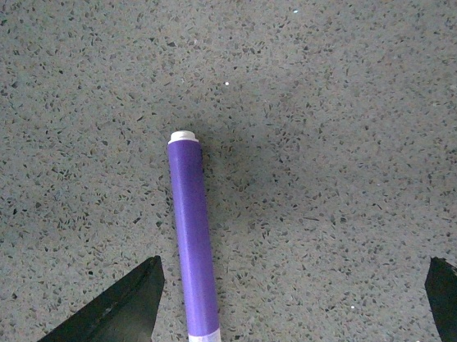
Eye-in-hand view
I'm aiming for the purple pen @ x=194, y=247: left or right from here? left
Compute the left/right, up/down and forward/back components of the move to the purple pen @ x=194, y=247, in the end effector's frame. 0.041 metres to the left, then 0.026 metres down, then 0.045 metres forward
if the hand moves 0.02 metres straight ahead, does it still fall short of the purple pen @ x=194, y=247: yes
